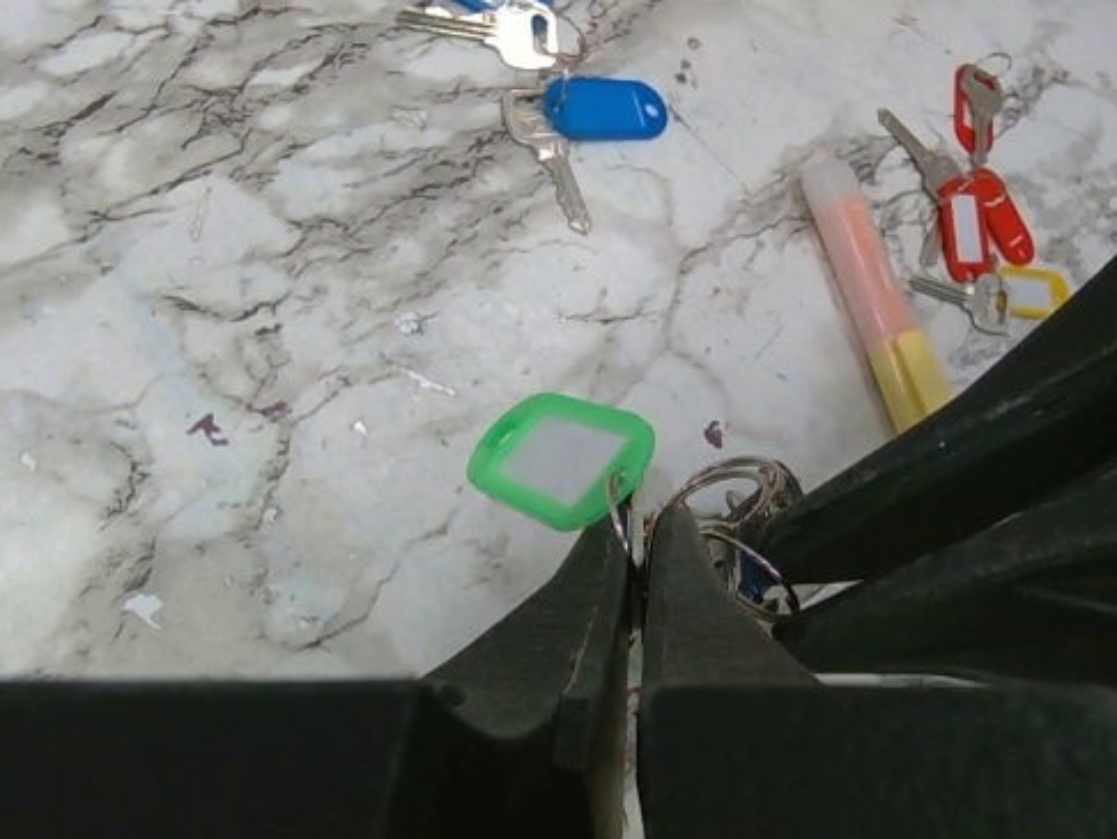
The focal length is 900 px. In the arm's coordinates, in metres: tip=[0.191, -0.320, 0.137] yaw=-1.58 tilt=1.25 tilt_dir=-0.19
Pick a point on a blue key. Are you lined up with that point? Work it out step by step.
Blue key: pixel (591, 109)
Spot straight below the gripper: (451, 605)
Offset right in the image ≈ 0.030 m
Offset up in the image ≈ 0.168 m
Image right, in the arm's axes = (cos(yaw), sin(yaw)) = (cos(-1.58), sin(-1.58)) = (-0.009, -1.000)
Image up, in the arm's axes = (-sin(yaw), cos(yaw)) = (1.000, -0.009)
Move = offset right * image right + offset up * image up = 0.030 * (-0.009, -1.000) + 0.168 * (1.000, -0.009) = (0.168, -0.032) m
Goal = tip + move = (0.191, -0.320) + (0.168, -0.032) = (0.359, -0.352) m
Length of the move = sqrt(0.168^2 + (-0.032)^2) = 0.171 m
Lined up (within 0.02 m)? 0.171 >= 0.02, so no
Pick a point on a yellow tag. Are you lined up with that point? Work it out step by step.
Yellow tag: pixel (1035, 288)
Spot straight below the gripper: (451, 605)
Offset right in the image ≈ 0.247 m
Offset up in the image ≈ 0.153 m
Image right, in the arm's axes = (cos(yaw), sin(yaw)) = (cos(-1.58), sin(-1.58)) = (-0.009, -1.000)
Image up, in the arm's axes = (-sin(yaw), cos(yaw)) = (1.000, -0.009)
Move = offset right * image right + offset up * image up = 0.247 * (-0.009, -1.000) + 0.153 * (1.000, -0.009) = (0.151, -0.248) m
Goal = tip + move = (0.191, -0.320) + (0.151, -0.248) = (0.342, -0.568) m
Length of the move = sqrt(0.151^2 + (-0.248)^2) = 0.290 m
Lined up (within 0.02 m)? 0.290 >= 0.02, so no
